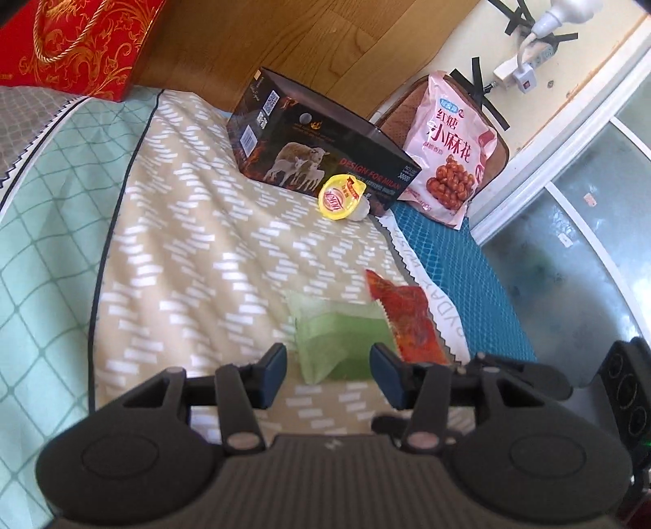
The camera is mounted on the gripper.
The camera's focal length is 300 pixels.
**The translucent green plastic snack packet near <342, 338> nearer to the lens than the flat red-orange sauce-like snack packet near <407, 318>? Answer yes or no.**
yes

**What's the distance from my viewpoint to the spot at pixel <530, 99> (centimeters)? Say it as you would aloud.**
fifty centimetres

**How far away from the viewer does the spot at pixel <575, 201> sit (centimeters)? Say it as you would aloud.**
fifty-two centimetres

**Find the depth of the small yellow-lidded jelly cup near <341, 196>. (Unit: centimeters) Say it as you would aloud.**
twenty-nine centimetres

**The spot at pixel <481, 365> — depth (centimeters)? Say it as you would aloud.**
twenty centimetres

